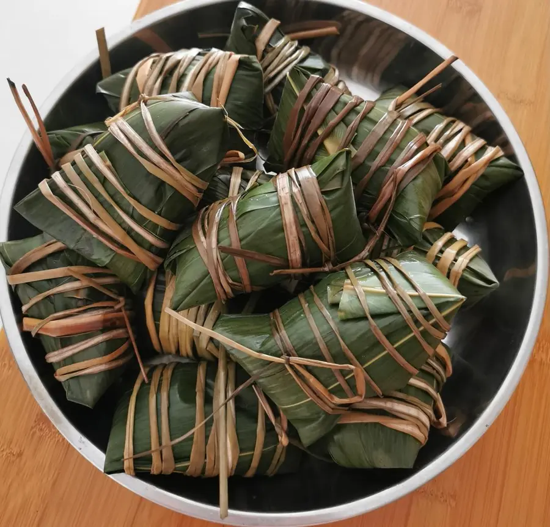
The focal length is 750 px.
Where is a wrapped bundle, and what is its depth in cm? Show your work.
Pixel: (343, 338)
Endpoints: (250, 374), (458, 294)
Span in the image = sqrt((458 - 250)^2 + (374 - 294)^2) = 223 px
Real span: about 11.2 cm
Distance = focal length * real span / span in the image = 750 * 11.2 / 223 = 37.7 cm
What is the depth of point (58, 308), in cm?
40.3
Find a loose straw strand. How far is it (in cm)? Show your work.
Pixel: (103, 52)
Endpoints: (99, 27), (106, 77)
Span in the image = sqrt((106 - 99)^2 + (77 - 27)^2) = 50 px
Real span: about 3.0 cm
Distance = focal length * real span / span in the image = 750 * 3.0 / 50 = 45.0 cm
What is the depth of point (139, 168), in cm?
38.7
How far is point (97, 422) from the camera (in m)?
0.421
